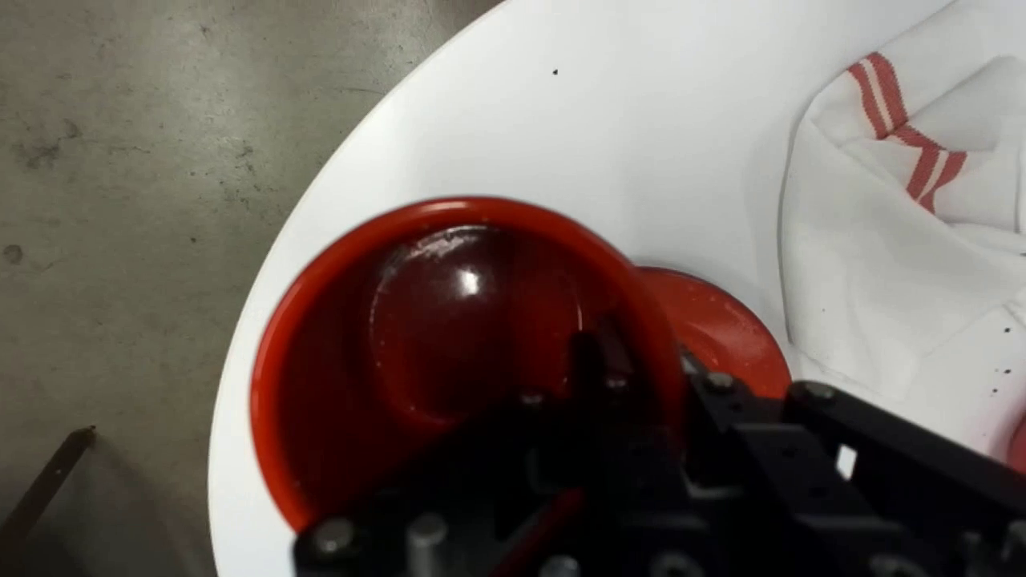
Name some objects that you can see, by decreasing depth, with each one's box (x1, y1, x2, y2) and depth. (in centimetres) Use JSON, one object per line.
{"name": "red plate", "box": [640, 268, 791, 398], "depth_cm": 40.8}
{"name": "white towel", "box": [781, 2, 1026, 399], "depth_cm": 36.9}

